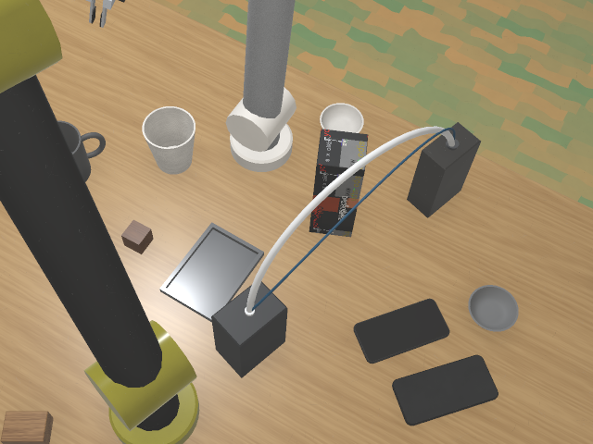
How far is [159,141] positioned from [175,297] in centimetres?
29.7

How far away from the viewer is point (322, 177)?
46.92 inches

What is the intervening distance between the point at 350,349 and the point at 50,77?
30.11 inches

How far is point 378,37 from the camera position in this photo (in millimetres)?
2489

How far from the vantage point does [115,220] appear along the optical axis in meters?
1.340

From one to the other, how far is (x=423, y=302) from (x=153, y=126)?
1.792 feet

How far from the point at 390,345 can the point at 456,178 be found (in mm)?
304

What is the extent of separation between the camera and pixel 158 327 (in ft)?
3.344

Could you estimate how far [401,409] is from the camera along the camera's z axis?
3.898 ft

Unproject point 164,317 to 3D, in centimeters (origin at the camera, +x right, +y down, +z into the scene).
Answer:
(-21.0, 15.2, 125.5)

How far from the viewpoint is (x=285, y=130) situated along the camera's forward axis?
55.33 inches

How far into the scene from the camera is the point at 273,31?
111.5cm

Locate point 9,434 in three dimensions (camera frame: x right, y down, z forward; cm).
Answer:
(-40.4, 30.0, 111.9)

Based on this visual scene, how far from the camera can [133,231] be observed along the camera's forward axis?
1291 mm

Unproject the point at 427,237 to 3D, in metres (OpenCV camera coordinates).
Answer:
(0.226, 0.026, 1.348)

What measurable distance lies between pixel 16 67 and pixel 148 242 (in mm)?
738

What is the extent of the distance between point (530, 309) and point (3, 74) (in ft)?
3.141

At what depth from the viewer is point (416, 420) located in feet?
3.869
